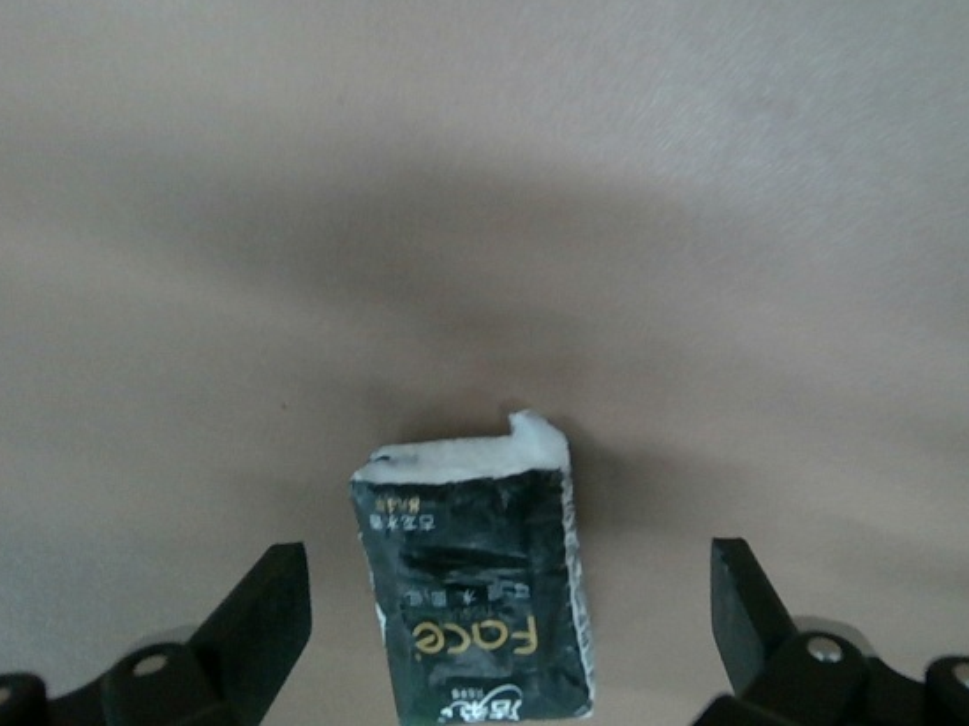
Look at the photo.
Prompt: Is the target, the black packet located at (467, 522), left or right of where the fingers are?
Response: left

